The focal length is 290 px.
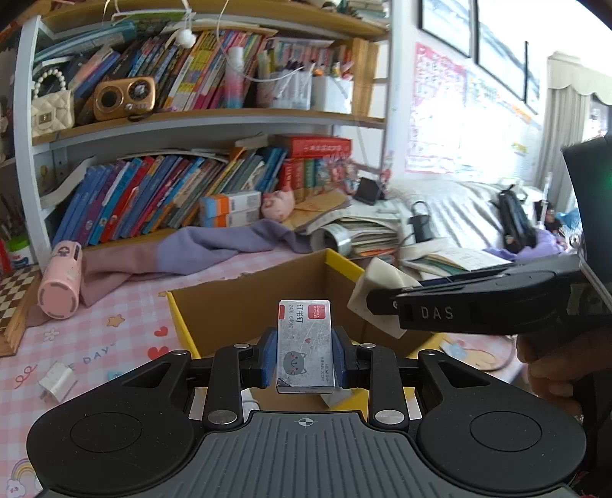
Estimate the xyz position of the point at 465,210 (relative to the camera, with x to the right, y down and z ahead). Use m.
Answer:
(0.802, -0.276, 1.279)

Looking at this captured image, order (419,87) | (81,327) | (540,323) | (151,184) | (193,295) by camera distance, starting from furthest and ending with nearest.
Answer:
(419,87)
(151,184)
(81,327)
(193,295)
(540,323)

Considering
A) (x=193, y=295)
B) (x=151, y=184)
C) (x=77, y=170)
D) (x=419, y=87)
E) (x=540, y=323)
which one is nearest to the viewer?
(x=540, y=323)

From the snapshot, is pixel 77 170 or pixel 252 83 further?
pixel 252 83

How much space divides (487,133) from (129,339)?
85.32 inches

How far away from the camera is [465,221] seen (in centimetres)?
125.3

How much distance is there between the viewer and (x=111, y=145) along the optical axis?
2.041 ft

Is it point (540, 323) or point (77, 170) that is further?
point (77, 170)

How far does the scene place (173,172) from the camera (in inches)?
24.06

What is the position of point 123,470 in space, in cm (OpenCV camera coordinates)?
(-3.7, 4.1, 3.7)

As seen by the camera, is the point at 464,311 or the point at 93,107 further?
the point at 93,107

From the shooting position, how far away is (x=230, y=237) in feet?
2.12

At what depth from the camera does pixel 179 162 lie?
1.999ft

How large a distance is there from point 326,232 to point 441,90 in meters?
1.21

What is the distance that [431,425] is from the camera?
0.05 m

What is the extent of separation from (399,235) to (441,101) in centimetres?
110.8

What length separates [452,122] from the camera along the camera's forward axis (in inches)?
52.35

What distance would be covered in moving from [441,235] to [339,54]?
0.82 metres

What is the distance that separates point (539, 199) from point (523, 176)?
0.34m

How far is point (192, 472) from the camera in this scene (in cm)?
4.2

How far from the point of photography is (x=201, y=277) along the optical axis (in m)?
0.56

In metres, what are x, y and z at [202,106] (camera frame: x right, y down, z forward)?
(-0.253, -0.378, 0.575)

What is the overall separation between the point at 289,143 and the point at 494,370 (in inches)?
29.42
